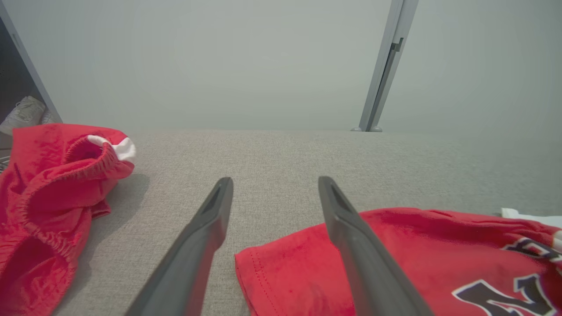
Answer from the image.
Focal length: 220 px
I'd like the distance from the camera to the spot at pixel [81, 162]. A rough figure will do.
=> 18 centimetres
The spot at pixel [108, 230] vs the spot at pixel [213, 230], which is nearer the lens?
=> the spot at pixel [213, 230]
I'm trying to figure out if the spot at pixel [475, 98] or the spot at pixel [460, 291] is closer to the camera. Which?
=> the spot at pixel [460, 291]
